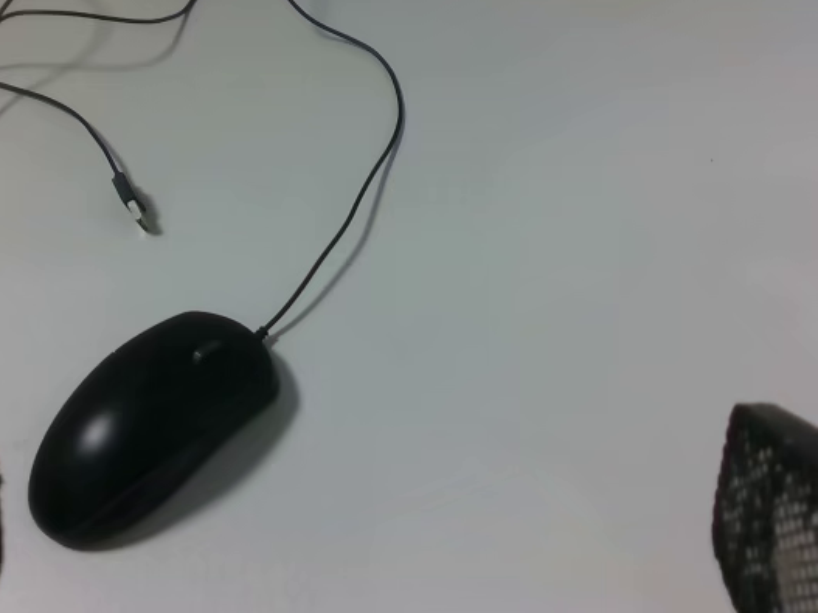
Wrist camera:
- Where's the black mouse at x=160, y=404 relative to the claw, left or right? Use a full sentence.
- In the photo, the black mouse at x=160, y=404 is found to the left of the gripper.
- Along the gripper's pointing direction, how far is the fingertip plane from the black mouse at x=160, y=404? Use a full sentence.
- Measured along the approach axis, the fingertips are short of the black mouse at x=160, y=404 by 22.1 cm.
